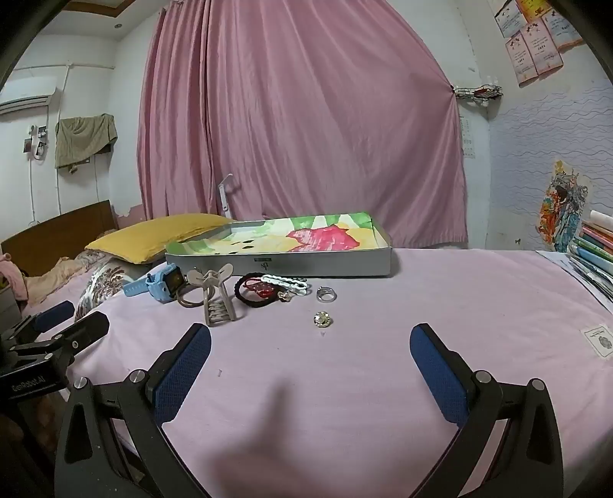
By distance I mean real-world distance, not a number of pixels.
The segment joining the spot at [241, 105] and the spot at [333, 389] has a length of 163 centimeters.
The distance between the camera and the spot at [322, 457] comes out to 9 centimeters.
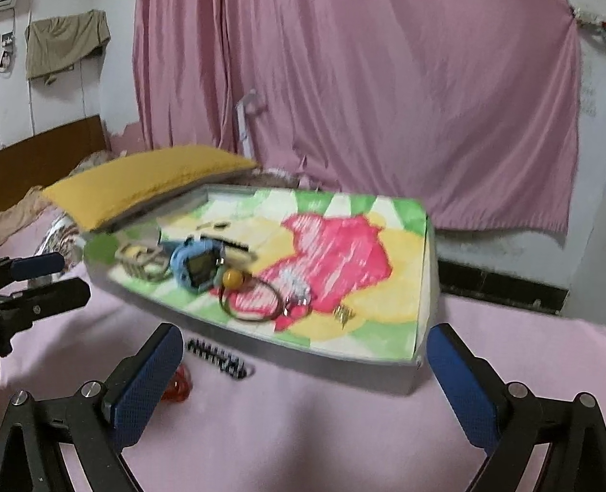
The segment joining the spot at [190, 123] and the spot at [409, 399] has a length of 179 centimeters.
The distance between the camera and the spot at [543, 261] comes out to 104 centimeters.
